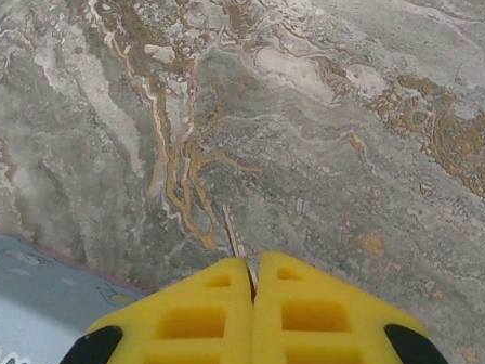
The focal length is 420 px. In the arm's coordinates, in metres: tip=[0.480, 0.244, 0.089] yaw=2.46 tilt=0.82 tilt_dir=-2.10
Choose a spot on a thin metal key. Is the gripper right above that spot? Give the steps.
Thin metal key: pixel (233, 238)
Where the gripper would land: (282, 279)
Error right in the image ≈ -0.019 m
Error up in the image ≈ 0.015 m
Image right, in the arm's axes = (cos(yaw), sin(yaw)) = (cos(2.46), sin(2.46)) = (-0.777, 0.630)
Image up, in the arm's axes = (-sin(yaw), cos(yaw)) = (-0.630, -0.777)
Move = error right × image right + error up × image up = -0.019 × (-0.777, 0.630) + 0.015 × (-0.630, -0.777) = (0.005, -0.024) m
Goal = tip + move = (0.480, 0.244) + (0.005, -0.024) = (0.485, 0.220) m
Distance to move = √(0.005² + (-0.024)²) = 0.025 m
Lined up (within 0.02 m)? 0.025 ≥ 0.02, so no
